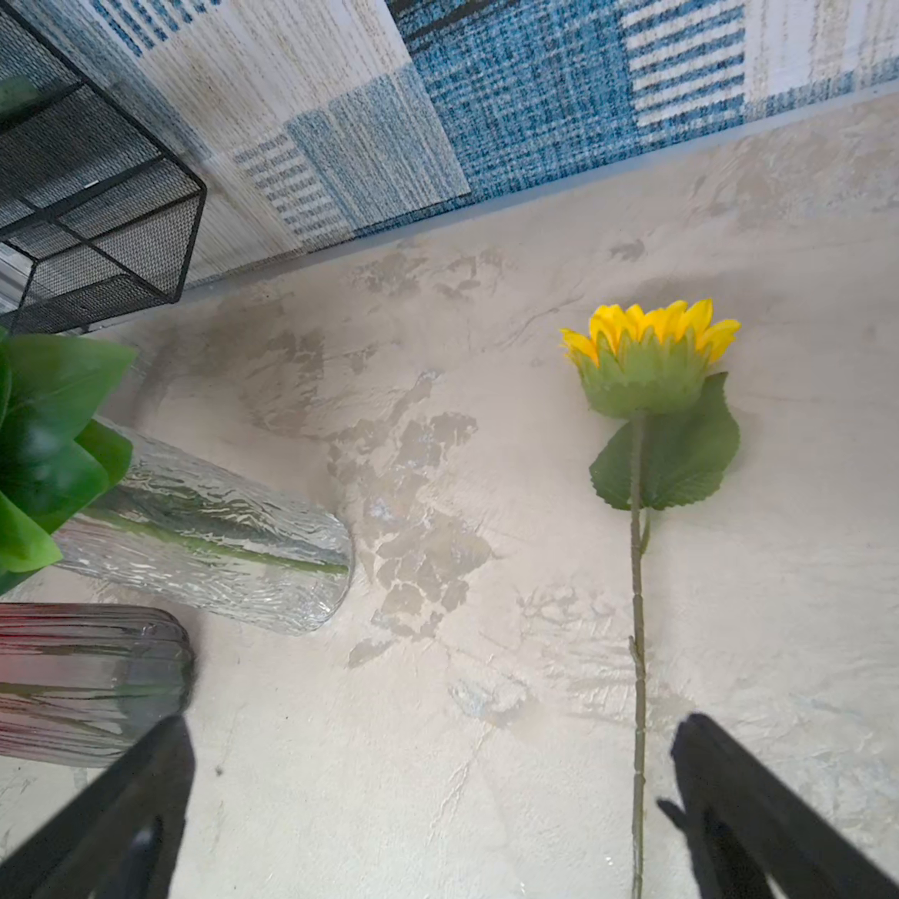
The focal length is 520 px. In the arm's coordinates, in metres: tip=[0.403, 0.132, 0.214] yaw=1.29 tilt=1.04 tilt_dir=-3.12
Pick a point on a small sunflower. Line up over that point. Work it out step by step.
Small sunflower: at (644, 357)
Going straight down, the gripper lands at: (621, 761)
Error right in the image ≈ 0.047 m
Error up in the image ≈ 0.168 m
Image right, in the arm's axes = (cos(yaw), sin(yaw)) = (cos(1.29), sin(1.29)) = (0.277, 0.961)
Image up, in the arm's axes = (-sin(yaw), cos(yaw)) = (-0.961, 0.277)
Move = error right × image right + error up × image up = 0.047 × (0.277, 0.961) + 0.168 × (-0.961, 0.277) = (-0.148, 0.092) m
Goal = tip + move = (0.403, 0.132) + (-0.148, 0.092) = (0.255, 0.224) m
Length of the move = √((-0.148)² + 0.092²) = 0.174 m
Lined up already (within 0.02 m)? 0.174 ≥ 0.02, so no
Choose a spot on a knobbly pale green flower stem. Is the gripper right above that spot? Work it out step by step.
Knobbly pale green flower stem: at (639, 418)
Going straight down, the gripper lands at: (621, 761)
Error right in the image ≈ 0.038 m
Error up in the image ≈ 0.159 m
Image right, in the arm's axes = (cos(yaw), sin(yaw)) = (cos(1.29), sin(1.29)) = (0.277, 0.961)
Image up, in the arm's axes = (-sin(yaw), cos(yaw)) = (-0.961, 0.277)
Move = error right × image right + error up × image up = 0.038 × (0.277, 0.961) + 0.159 × (-0.961, 0.277) = (-0.142, 0.081) m
Goal = tip + move = (0.403, 0.132) + (-0.142, 0.081) = (0.261, 0.213) m
Length of the move = √((-0.142)² + 0.081²) = 0.163 m
Lined up (within 0.02 m)? 0.163 ≥ 0.02, so no
